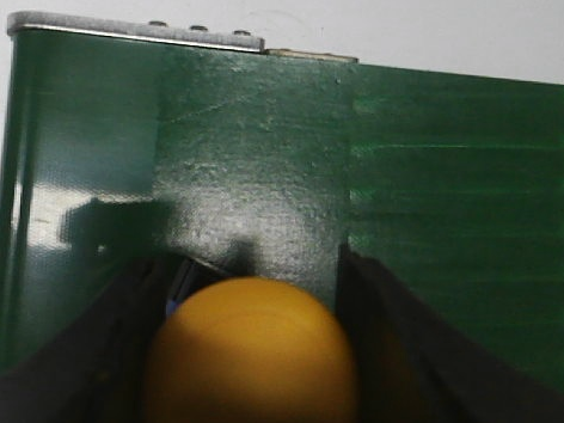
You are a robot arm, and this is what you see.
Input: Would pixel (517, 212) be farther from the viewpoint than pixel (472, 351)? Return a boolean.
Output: true
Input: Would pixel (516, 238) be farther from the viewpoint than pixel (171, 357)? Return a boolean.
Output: true
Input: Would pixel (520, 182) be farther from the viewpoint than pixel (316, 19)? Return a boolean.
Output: false
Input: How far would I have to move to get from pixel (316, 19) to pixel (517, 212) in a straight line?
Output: 4.9 in
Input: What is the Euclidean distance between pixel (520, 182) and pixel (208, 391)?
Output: 5.6 in
